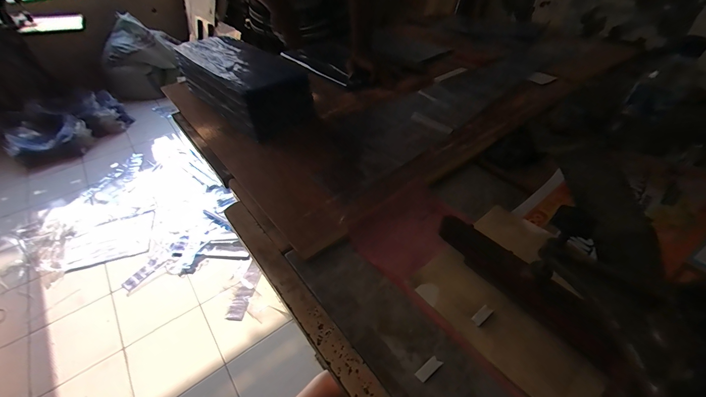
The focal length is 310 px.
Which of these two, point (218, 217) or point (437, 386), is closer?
point (437, 386)

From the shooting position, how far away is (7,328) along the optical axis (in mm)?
1399

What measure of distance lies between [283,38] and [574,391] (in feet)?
3.715

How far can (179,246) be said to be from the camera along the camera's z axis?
1.630 metres

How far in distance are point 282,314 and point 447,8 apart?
6.188 feet

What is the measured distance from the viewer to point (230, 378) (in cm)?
118.3

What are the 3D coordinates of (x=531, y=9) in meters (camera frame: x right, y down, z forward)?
(0.859, -0.910, 1.511)

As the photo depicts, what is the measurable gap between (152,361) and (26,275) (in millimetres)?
909

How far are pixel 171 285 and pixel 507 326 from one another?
1.539 metres

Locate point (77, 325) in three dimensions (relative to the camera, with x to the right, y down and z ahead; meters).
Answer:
(-1.197, 0.549, 1.358)

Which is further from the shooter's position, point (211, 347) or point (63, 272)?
point (63, 272)

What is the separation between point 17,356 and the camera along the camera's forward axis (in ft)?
4.314

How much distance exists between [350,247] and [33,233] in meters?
2.260

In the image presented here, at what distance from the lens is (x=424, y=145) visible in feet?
2.088

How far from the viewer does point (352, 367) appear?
360mm

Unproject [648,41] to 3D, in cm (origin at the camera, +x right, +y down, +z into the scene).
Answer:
(115.5, -61.2, 122.3)

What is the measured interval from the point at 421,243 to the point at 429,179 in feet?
0.476

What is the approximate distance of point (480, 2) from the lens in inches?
65.34

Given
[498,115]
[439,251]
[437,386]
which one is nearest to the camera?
[437,386]

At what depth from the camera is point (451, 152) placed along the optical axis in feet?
2.047

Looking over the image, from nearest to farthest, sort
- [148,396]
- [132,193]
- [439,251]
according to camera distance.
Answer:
[439,251], [148,396], [132,193]

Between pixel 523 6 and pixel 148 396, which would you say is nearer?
pixel 148 396

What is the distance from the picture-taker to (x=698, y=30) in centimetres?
111.7
